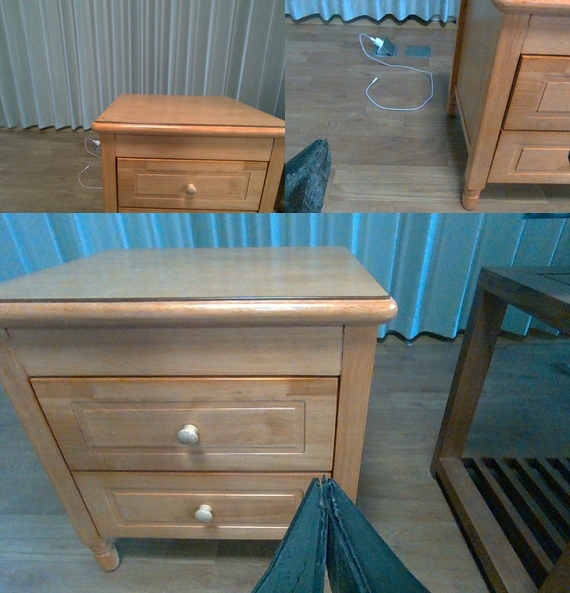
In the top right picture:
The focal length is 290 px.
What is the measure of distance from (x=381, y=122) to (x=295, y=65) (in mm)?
550

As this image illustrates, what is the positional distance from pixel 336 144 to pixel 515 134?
1.795ft

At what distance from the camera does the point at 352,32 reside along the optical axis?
1543 millimetres

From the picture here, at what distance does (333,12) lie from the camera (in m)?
1.628

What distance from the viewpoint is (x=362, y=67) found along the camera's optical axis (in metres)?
1.235

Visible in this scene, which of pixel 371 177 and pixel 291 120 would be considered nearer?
pixel 371 177

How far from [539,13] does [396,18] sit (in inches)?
53.61

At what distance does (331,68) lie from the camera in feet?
3.993

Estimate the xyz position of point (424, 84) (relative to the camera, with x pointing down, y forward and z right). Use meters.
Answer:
(-0.087, 1.147, -0.012)

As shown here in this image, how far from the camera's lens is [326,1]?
5.131 ft

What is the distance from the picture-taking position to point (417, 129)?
0.935 meters

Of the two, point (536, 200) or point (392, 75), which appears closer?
point (536, 200)

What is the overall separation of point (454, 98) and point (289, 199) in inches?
34.92

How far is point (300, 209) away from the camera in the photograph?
8.1 cm

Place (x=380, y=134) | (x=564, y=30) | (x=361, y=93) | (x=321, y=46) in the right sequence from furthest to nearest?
(x=321, y=46)
(x=361, y=93)
(x=380, y=134)
(x=564, y=30)

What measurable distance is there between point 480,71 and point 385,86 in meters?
0.639

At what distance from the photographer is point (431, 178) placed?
776 millimetres

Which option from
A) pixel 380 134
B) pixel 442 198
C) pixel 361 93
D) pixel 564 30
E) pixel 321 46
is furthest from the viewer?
pixel 321 46

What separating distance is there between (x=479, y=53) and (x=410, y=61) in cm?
77.9

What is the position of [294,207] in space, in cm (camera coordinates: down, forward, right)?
(2.8, 7.8, -3.6)

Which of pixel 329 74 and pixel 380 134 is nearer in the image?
pixel 380 134

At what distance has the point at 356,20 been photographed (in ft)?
5.531

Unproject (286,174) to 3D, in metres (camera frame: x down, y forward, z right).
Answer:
(0.018, 0.077, -0.038)
